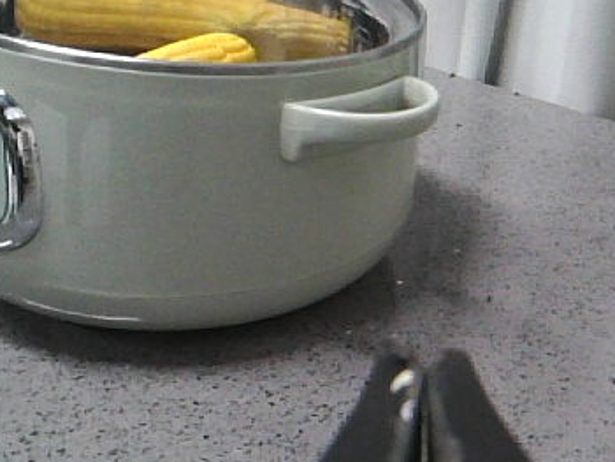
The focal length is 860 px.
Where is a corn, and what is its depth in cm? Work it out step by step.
Location: (97, 13)
Edges: (16, 2), (346, 23)
Apparent span = √((346 − 16)² + (23 − 2)²) = 331 px
True span ≈ 16.8 cm
Depth = focal length × true span ÷ apparent span = 860 × 16.8 ÷ 331 = 43.6 cm
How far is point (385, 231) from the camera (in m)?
0.42
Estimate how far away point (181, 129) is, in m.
0.32
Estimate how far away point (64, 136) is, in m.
0.32
